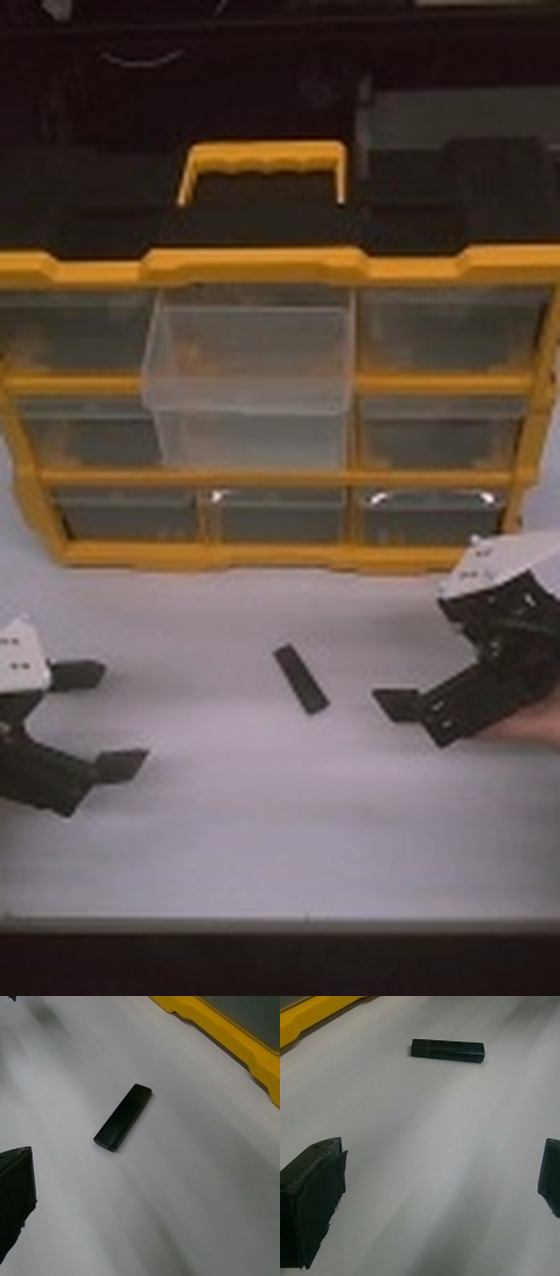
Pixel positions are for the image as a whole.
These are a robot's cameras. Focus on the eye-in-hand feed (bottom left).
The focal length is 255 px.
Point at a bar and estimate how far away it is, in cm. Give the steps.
Location: (123, 1116)
Endpoints: (115, 1110), (133, 1123)
Apparent size = √((133 - 115)² + (1123 - 1110)²) = 22 px
Physical size ≈ 1.8 cm
Distance = focal length · physical size / apparent size = 255 · 1.8 / 22 = 20.9 cm
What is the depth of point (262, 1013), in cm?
18.3
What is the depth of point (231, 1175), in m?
0.171
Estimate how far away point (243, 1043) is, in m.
0.201
